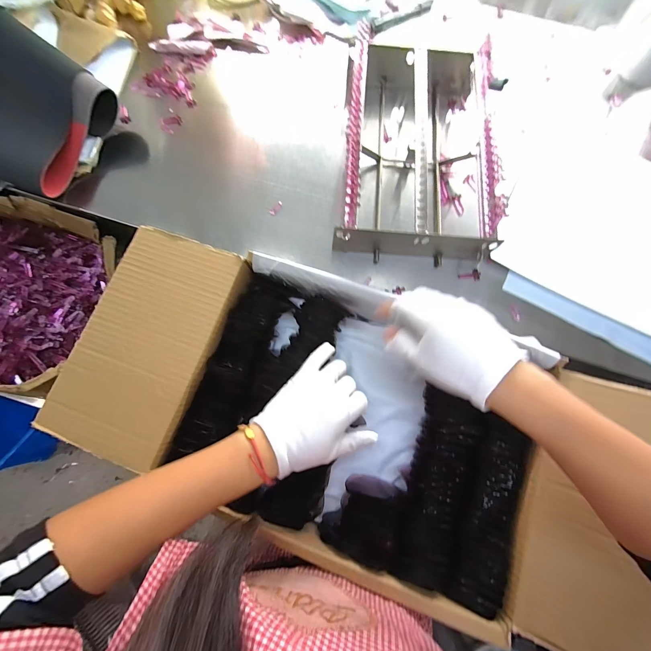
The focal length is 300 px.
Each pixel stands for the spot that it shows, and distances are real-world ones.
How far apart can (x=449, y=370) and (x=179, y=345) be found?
0.30 meters

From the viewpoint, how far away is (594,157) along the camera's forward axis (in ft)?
1.89

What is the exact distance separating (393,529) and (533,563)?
142 millimetres

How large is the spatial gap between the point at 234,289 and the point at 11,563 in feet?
0.95

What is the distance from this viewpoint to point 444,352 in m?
0.25

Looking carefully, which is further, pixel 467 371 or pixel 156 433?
pixel 156 433

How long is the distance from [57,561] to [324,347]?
274 millimetres

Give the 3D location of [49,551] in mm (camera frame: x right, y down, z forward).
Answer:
(-202, 165, 218)

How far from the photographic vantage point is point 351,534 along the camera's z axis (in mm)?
338

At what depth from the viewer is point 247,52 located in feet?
1.68

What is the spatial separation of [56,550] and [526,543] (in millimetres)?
429

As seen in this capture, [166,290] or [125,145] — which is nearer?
[166,290]

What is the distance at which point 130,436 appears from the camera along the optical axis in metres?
0.33

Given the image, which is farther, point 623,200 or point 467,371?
point 623,200

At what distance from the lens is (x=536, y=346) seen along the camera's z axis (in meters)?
0.36

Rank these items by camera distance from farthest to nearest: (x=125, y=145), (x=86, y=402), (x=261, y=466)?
1. (x=125, y=145)
2. (x=86, y=402)
3. (x=261, y=466)

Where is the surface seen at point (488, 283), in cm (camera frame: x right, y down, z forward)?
(22.6, -5.8, 41.2)

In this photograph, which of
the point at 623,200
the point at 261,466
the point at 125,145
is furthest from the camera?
the point at 623,200

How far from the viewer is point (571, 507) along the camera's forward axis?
1.003ft

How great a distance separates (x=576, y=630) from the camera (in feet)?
0.93

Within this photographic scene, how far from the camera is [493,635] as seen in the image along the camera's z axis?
0.972ft

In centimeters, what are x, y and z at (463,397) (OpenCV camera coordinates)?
(11.4, 5.9, 24.5)

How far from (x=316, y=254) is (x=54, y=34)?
560mm
